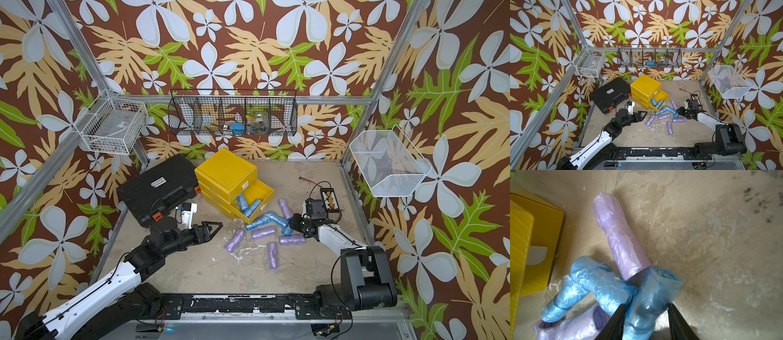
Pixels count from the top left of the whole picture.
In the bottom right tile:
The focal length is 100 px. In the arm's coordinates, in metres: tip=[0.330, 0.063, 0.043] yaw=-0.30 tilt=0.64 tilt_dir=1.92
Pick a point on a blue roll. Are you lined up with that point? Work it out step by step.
Blue roll: pixel (651, 296)
Spot straight below the gripper: (646, 309)
Error right in the picture ~ 0.005 m
Error up in the picture ~ 0.013 m
Picture right, in the arm's axes = (cos(yaw), sin(yaw)) = (cos(-0.30), sin(-0.30)) = (0.955, -0.296)
Picture up, in the arm's axes = (-sin(yaw), cos(yaw)) = (0.296, 0.955)
Move = error right * picture right + error up * picture up = 0.005 * (0.955, -0.296) + 0.013 * (0.296, 0.955) = (0.009, 0.011) m
Goal = tip + move = (0.330, 0.063) + (0.009, 0.011) = (0.339, 0.074) m
Distance to move = sqrt(0.009**2 + 0.011**2) = 0.014 m
Lined up (within 0.02 m)? 0.014 < 0.02, so yes
